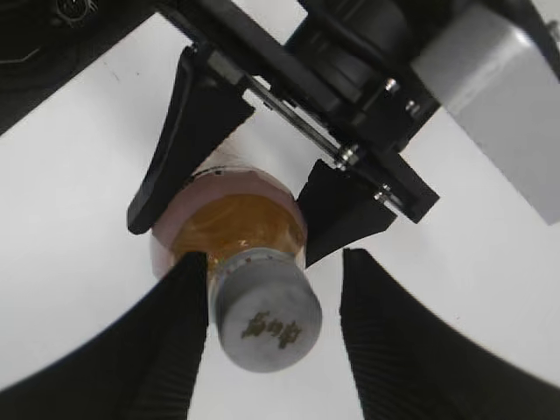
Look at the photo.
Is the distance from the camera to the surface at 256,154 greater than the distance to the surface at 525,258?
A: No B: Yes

A: No

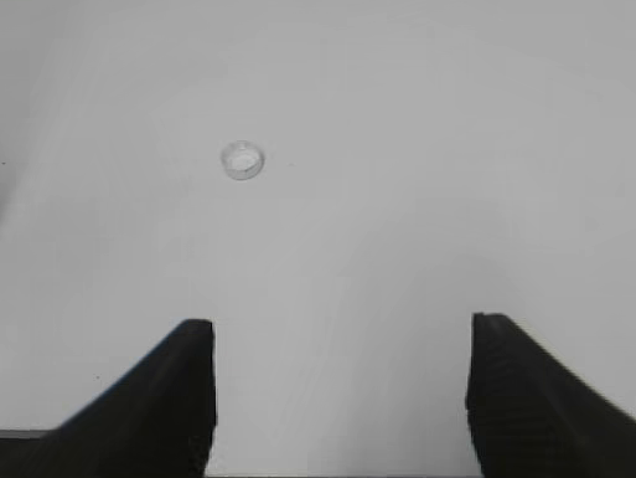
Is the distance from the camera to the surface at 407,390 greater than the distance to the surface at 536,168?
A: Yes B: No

B: No

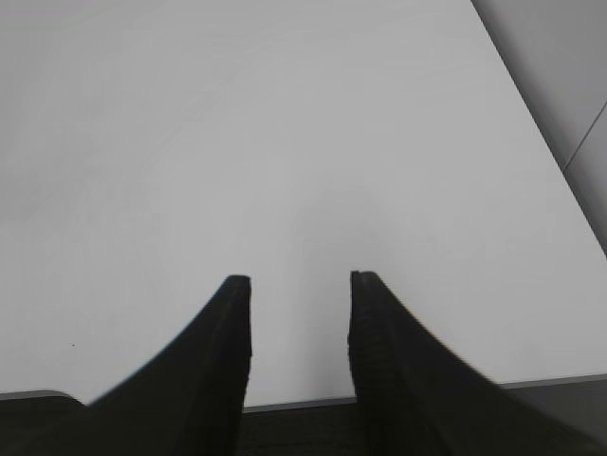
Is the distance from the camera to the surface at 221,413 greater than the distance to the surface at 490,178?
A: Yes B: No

B: No

